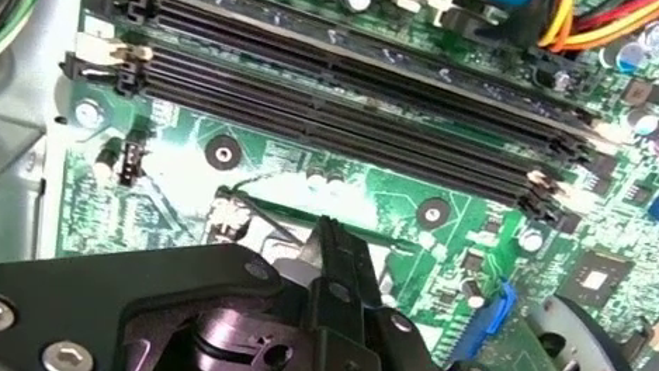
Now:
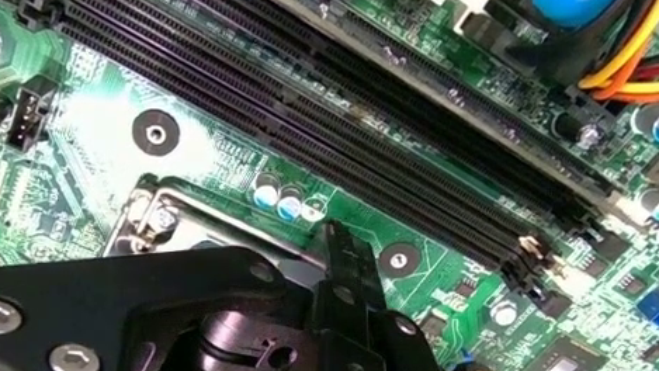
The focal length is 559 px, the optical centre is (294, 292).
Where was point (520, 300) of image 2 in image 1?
[542, 226]
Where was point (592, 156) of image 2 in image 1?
[574, 95]
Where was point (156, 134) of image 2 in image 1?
[223, 154]
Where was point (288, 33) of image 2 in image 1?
[309, 56]
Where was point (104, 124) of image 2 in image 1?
[184, 154]
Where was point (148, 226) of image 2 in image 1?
[229, 227]
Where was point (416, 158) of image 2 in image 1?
[427, 128]
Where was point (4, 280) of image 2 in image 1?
on the gripper
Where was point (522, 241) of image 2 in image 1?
[529, 176]
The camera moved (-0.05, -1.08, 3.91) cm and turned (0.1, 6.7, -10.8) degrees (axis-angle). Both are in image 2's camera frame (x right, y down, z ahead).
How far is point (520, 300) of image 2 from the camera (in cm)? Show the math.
Same point in image 1: (542, 226)
Lens distortion: small
Corrected for the turn = (542, 226) rotated by (-0.1, -6.7, 10.8) degrees = (475, 269)
Disparity in x = 475 - 520 = -45 px
Pixels from centre = 475 - 294 = 181 px
Depth = (focal length × move right - pixels from centre × move ahead) / disparity = (559 × (-0.05) - 181 × 3.91) / (-45) = (-27.95 - 707.71) / (-45) = -735.66 / (-45) = 16.3 cm
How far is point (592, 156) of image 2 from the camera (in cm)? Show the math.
Same point in image 1: (574, 95)
Lens distortion: small
Corrected for the turn = (574, 95) rotated by (-0.1, -6.7, 10.8) degrees = (526, 153)
Disparity in x = 526 - 592 = -66 px
Pixels from centre = 526 - 294 = 232 px
Depth = (focal length × move right - pixels from centre × move ahead) / disparity = (559 × (-0.05) - 232 × 3.91) / (-66) = (-27.95 - 907.12) / (-66) = -935.07 / (-66) = 14.2 cm
